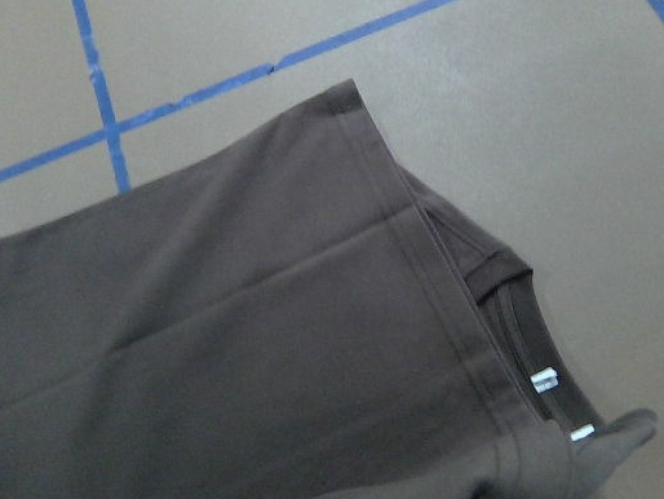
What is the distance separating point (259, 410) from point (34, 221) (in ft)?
0.710

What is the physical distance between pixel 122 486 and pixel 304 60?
31.0 centimetres

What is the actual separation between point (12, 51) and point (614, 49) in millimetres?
462

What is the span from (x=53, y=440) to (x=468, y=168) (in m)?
0.313

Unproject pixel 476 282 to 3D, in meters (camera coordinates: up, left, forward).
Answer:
(-0.020, -0.088, 0.363)

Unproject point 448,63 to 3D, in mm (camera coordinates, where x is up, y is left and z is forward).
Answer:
(132, -83, 421)

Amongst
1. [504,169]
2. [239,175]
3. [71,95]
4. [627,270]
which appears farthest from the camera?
[71,95]

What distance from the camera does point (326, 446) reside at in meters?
0.347

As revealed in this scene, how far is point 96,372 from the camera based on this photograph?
1.269ft

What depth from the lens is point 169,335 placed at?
0.387 meters

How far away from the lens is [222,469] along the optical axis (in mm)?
353

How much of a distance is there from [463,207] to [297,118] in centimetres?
13.4

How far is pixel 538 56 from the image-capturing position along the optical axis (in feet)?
1.348

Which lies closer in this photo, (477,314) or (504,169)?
(477,314)

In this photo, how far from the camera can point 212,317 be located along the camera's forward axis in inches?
15.20

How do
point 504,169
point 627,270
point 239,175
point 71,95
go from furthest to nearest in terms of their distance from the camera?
point 71,95 > point 239,175 > point 504,169 > point 627,270

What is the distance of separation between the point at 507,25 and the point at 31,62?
14.56 inches

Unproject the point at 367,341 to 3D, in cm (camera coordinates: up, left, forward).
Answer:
(-5.6, -2.2, 36.3)

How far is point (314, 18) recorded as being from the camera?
45.4cm

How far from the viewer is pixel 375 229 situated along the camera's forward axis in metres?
0.387

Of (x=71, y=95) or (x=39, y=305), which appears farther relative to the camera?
(x=71, y=95)

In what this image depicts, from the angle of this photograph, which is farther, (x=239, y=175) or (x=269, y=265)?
(x=239, y=175)

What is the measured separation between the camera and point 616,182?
371 mm
